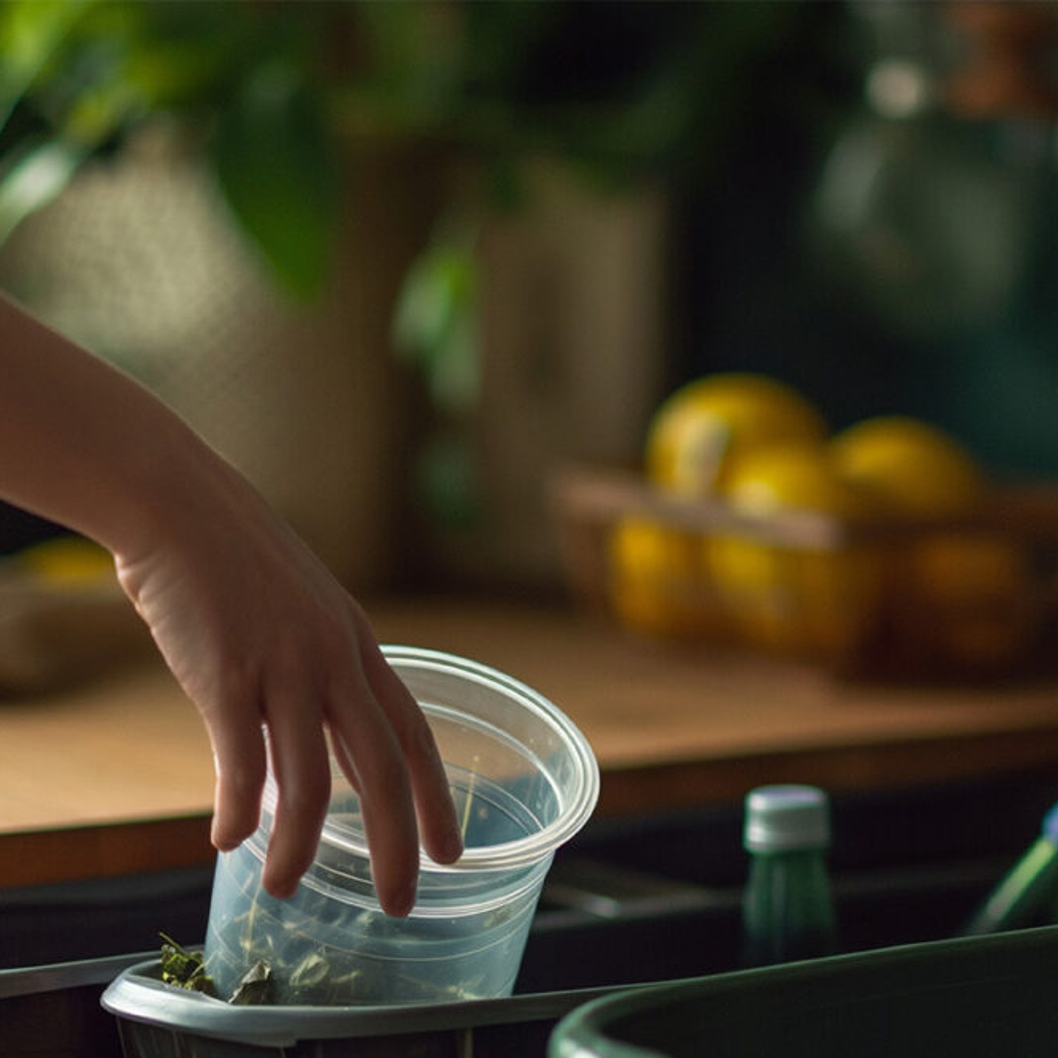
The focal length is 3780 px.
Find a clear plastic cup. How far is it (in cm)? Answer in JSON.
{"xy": [452, 900], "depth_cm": 122.1}
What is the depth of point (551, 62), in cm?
208.8
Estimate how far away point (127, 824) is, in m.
1.425
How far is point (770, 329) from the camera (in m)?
2.069
